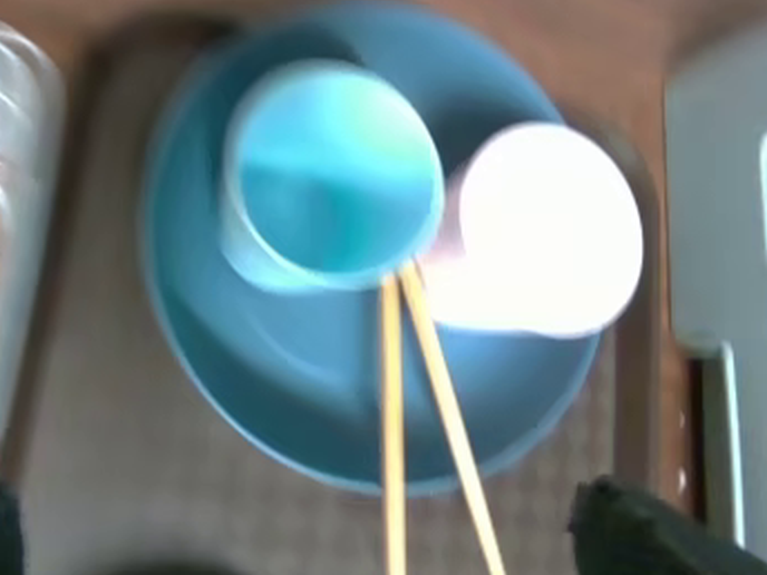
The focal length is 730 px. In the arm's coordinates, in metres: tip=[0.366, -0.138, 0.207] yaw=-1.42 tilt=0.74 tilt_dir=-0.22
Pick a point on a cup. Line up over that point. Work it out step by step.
Cup: at (534, 261)
Where the gripper would land: (126, 451)
Offset right in the image: about 0.133 m
Offset up in the image: about 0.070 m
Image right, in the arm's axes = (cos(yaw), sin(yaw)) = (cos(-1.42), sin(-1.42)) = (0.150, -0.989)
Image up, in the arm's axes = (-sin(yaw), cos(yaw)) = (0.989, 0.150)
Move = offset right * image right + offset up * image up = 0.133 * (0.150, -0.989) + 0.070 * (0.989, 0.150) = (0.089, -0.121) m
New position = tip + move = (0.366, -0.138) + (0.089, -0.121) = (0.455, -0.259) m
Length of the move = sqrt(0.089^2 + (-0.121)^2) = 0.150 m
Lined up to begin with (within 0.02 m)? 0.150 >= 0.02, so no
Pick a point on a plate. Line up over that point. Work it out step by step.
Plate: at (275, 351)
Where the gripper would land: (126, 451)
Offset right in the image: about 0.061 m
Offset up in the image: about 0.042 m
Image right, in the arm's axes = (cos(yaw), sin(yaw)) = (cos(-1.42), sin(-1.42)) = (0.150, -0.989)
Image up, in the arm's axes = (-sin(yaw), cos(yaw)) = (0.989, 0.150)
Move = offset right * image right + offset up * image up = 0.061 * (0.150, -0.989) + 0.042 * (0.989, 0.150) = (0.051, -0.054) m
New position = tip + move = (0.366, -0.138) + (0.051, -0.054) = (0.417, -0.192) m
Length of the move = sqrt(0.051^2 + (-0.054)^2) = 0.074 m
Lined up to begin with (within 0.02 m)? 0.074 >= 0.02, so no
